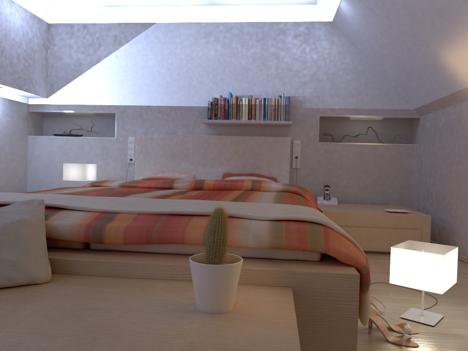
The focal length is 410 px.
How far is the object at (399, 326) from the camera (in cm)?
174.4
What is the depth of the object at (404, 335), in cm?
165.0
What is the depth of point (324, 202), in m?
3.992
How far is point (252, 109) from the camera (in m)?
4.120
